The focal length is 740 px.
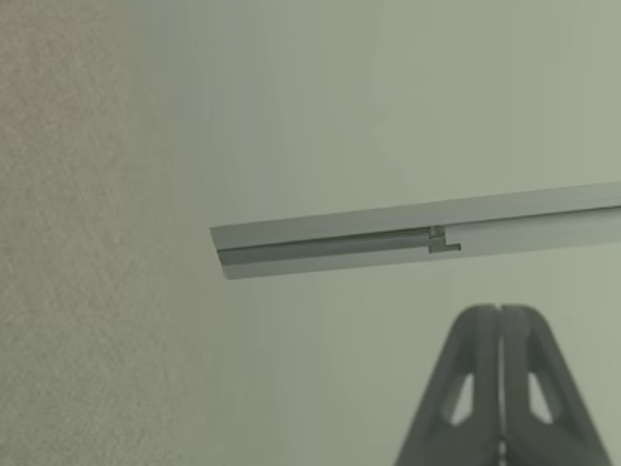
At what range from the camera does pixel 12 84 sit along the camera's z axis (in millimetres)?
280

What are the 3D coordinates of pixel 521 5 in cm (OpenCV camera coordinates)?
(18.6, -20.7, 64.7)

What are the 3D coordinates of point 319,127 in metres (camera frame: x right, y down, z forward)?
(0.012, -0.103, 0.735)

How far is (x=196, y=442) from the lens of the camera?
0.378m

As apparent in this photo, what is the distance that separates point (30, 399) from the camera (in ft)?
0.858

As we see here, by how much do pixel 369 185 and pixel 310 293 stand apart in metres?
0.155

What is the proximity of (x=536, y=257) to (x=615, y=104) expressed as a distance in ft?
0.625

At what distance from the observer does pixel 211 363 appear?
0.418m

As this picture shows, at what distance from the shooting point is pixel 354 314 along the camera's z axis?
2.785 ft

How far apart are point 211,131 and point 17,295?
0.505 meters

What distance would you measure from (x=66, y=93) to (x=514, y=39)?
18.13 inches

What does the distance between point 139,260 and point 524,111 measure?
0.459 metres

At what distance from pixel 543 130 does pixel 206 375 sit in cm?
43.9

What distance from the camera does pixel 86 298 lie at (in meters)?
0.301

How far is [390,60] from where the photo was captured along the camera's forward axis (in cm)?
69.2

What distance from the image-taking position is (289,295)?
2.782 feet

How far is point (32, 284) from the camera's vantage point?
0.270 meters

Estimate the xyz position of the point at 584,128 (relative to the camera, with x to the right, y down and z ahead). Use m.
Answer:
(0.265, -0.107, 0.692)
